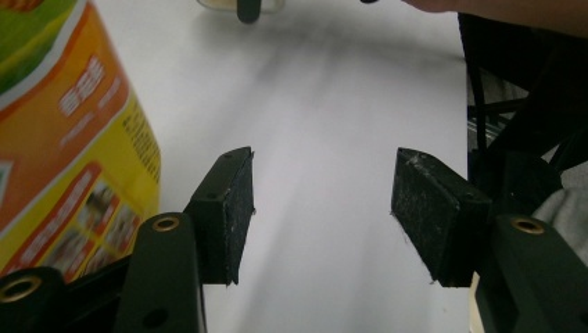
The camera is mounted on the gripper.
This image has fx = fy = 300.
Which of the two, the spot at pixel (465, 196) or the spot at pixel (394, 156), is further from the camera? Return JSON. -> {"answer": "spot at pixel (394, 156)"}
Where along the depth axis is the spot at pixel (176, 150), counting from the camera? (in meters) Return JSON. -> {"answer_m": 0.203}
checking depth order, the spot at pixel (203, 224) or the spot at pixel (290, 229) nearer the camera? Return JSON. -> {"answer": "spot at pixel (203, 224)"}
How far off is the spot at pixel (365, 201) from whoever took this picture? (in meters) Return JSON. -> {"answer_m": 0.219}
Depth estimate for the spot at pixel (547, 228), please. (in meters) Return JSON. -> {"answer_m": 0.068}
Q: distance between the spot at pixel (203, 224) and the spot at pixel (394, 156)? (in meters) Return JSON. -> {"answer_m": 0.202}
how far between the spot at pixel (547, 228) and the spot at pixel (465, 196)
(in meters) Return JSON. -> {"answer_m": 0.018}
